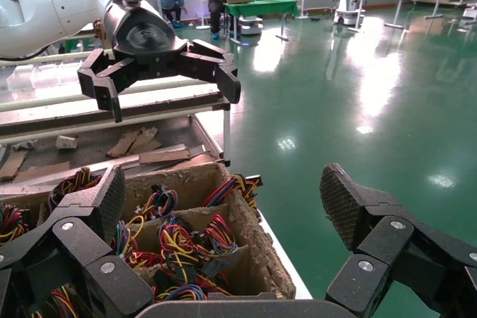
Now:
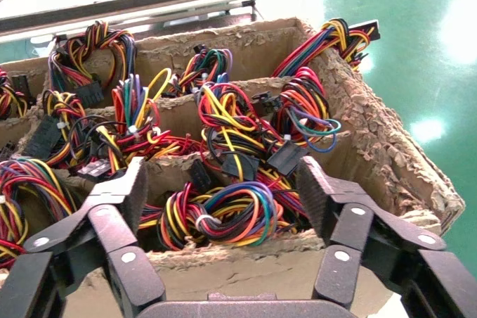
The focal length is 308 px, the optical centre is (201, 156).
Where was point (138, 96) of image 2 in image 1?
[124, 235]
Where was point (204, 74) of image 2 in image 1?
[159, 207]
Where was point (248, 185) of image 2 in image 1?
[190, 287]
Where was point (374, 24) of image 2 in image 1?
[259, 178]
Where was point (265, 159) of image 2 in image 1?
[199, 268]
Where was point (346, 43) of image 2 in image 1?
[245, 188]
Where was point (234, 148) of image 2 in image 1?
[181, 264]
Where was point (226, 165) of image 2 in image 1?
[177, 275]
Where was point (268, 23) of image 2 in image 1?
[199, 167]
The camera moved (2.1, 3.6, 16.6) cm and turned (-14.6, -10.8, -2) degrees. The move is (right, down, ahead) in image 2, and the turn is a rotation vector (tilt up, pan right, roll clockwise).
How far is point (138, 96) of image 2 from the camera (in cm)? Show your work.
Match in image 1: (124, 235)
Lens distortion: small
With the camera's turn undone = (124, 235) rotated by (14.6, 10.8, 2) degrees = (184, 152)
Shift in y = 152 - 96 = 56 px
Pixels from centre = 152 - 156 = -4 px
Depth = (focal length * move down - pixels from centre * move ahead) / shift = (308 * 3.6 - (-4) * 16.6) / 56 = (1108.8 - (-66.4)) / 56 = 1175.2 / 56 = 21.0 cm
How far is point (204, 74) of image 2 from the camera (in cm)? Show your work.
Match in image 1: (159, 207)
Lens distortion: small
With the camera's turn undone = (159, 207) rotated by (14.6, 10.8, 2) degrees = (217, 127)
Shift in y = 127 - 74 = 53 px
Pixels from centre = 127 - 156 = -29 px
Depth = (focal length * move down - pixels from centre * move ahead) / shift = (308 * 3.6 - (-29) * 16.6) / 53 = (1108.8 - (-481.4)) / 53 = 1590.2 / 53 = 30.0 cm
